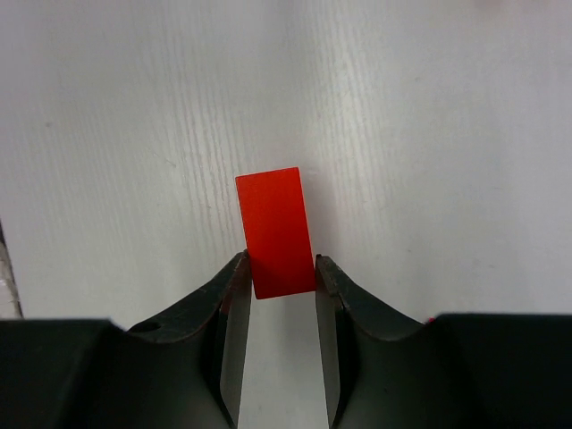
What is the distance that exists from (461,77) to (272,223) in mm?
129

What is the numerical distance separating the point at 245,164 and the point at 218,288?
0.339 feet

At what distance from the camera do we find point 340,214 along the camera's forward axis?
0.632ft

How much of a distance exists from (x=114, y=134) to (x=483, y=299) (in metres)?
0.224

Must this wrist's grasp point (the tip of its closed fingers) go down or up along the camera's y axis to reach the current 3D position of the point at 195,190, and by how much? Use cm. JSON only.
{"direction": "up", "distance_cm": 3.3}

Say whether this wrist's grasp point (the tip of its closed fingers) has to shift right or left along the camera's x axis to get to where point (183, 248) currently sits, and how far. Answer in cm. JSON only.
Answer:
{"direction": "left", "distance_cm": 5.6}

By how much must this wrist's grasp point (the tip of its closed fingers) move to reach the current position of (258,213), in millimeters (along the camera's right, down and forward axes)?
(-10, -21, -4)

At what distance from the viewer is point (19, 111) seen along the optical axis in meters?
0.199

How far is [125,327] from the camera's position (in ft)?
0.678

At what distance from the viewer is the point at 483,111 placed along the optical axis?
0.183 m

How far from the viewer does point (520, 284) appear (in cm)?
19.0

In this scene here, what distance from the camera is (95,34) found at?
0.629ft

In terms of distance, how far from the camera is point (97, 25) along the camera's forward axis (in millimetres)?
191

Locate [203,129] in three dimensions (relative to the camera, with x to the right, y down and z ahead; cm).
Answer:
(-4.4, -4.6, 19.3)

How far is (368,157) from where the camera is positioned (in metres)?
0.189

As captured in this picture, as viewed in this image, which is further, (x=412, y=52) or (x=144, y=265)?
(x=144, y=265)

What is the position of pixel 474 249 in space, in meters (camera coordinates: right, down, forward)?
(0.104, 0.020, 0.190)

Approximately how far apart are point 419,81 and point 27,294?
255 mm

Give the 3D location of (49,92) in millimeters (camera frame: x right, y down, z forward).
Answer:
(-132, -68, 196)

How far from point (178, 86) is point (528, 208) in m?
0.200

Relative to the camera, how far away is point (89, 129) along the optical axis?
0.197 metres

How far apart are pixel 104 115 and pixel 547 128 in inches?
9.40

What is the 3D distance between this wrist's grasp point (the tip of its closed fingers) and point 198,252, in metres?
0.069

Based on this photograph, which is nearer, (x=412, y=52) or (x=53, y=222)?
(x=412, y=52)
